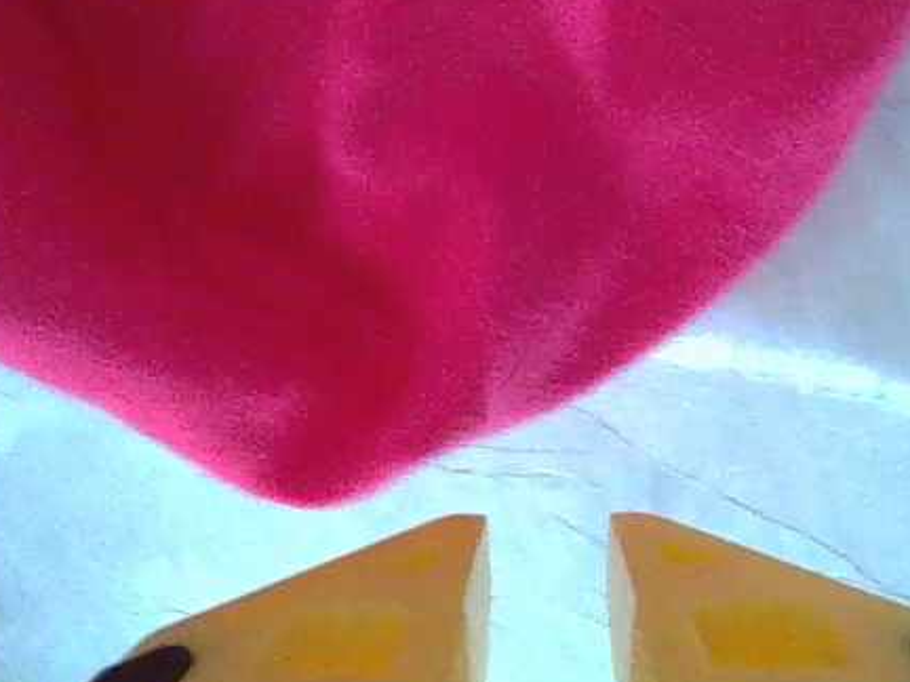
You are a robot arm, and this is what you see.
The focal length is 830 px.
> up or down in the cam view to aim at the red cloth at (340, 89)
Up.
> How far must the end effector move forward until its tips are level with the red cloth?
Roughly 0.06m.
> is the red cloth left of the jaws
Yes.
